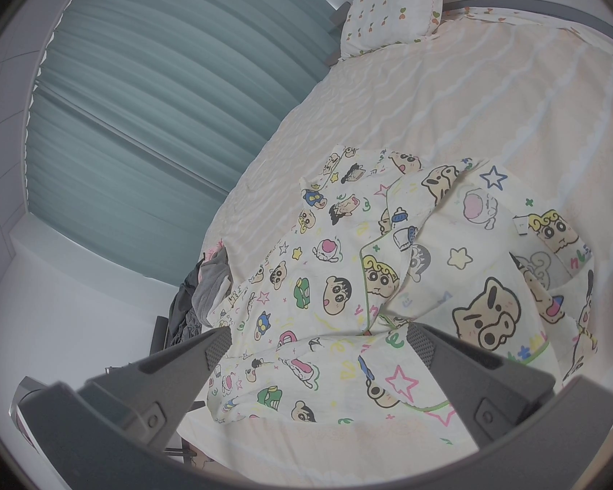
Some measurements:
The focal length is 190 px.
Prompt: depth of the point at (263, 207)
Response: About 23.5 inches.

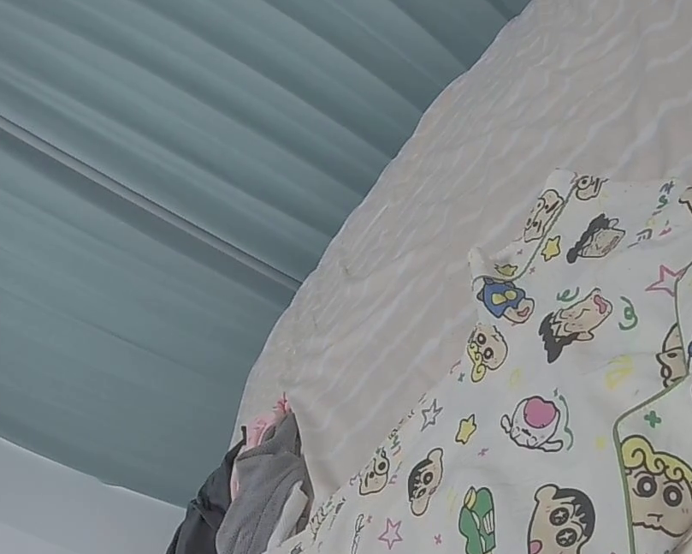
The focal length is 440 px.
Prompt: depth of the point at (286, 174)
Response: About 63.4 inches.

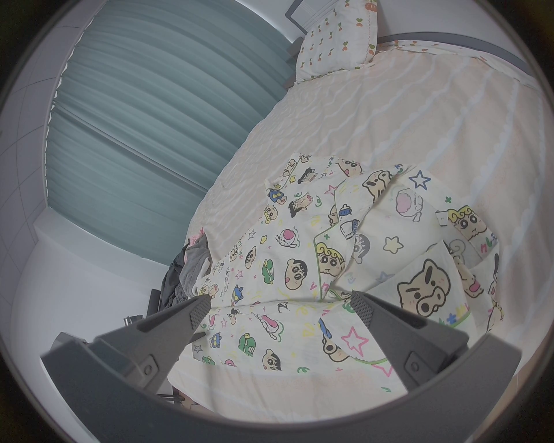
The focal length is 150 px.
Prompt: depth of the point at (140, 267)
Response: About 70.6 inches.

